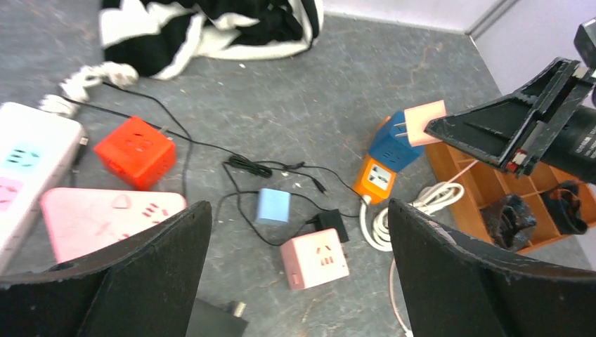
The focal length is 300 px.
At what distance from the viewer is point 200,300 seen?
1.072 ft

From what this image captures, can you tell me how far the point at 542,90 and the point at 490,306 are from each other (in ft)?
0.905

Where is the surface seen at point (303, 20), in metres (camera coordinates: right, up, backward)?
(0.002, 0.245, -0.496)

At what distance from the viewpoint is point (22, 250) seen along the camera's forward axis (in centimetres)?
31.6

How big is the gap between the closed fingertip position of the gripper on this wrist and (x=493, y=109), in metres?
0.242

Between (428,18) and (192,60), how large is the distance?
59.2 cm

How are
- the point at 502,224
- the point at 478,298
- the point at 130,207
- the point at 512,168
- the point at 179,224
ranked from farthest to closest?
the point at 502,224 > the point at 130,207 > the point at 512,168 > the point at 179,224 > the point at 478,298

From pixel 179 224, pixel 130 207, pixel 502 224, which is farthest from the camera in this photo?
pixel 502 224

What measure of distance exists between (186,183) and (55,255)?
0.156 meters

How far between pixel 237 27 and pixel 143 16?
0.435 feet

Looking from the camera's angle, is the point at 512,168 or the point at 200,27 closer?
the point at 512,168

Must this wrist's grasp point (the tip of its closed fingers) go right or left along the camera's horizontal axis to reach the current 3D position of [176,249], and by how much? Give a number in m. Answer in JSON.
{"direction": "left", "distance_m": 0.043}

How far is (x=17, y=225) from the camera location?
0.302 metres

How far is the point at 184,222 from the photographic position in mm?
115

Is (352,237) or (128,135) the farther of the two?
(352,237)

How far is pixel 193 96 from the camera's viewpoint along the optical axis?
456 millimetres

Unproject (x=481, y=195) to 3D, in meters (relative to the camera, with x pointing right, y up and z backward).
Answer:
(0.339, -0.049, -0.571)

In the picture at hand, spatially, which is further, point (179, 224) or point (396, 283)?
point (396, 283)

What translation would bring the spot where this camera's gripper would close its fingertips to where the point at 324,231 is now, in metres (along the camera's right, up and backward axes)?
(0.029, -0.058, -0.227)

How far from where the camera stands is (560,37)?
65.6 cm

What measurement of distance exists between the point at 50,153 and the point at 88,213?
0.290 feet

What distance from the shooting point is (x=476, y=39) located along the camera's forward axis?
0.821 metres

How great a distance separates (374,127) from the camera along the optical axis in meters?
0.554

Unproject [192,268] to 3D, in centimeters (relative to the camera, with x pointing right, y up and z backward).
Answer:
(-4.5, -4.0, -12.2)

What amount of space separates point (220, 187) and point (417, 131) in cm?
26.1

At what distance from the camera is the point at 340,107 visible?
545 mm

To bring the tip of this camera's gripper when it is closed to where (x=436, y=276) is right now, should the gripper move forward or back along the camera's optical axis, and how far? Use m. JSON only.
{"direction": "back", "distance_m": 0.053}
